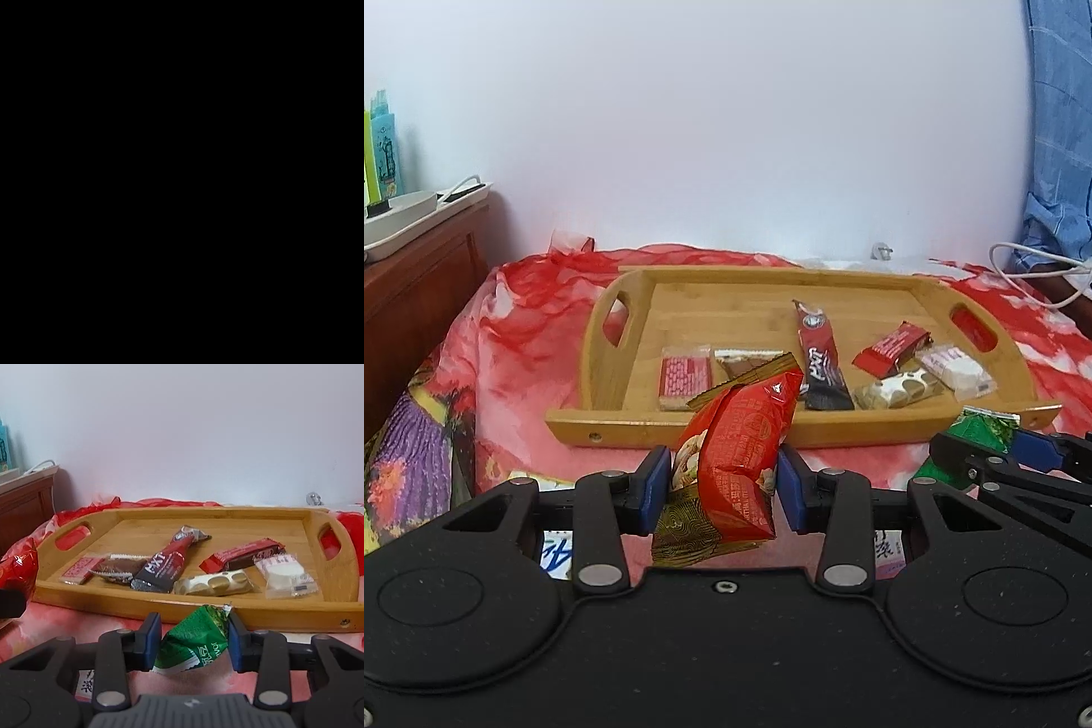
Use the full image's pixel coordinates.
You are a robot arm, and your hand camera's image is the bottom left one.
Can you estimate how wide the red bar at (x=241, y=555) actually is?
0.023 meters
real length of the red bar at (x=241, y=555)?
0.091 meters
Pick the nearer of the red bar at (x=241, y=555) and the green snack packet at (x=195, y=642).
The green snack packet
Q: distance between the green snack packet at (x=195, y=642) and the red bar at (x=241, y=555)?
0.155 meters
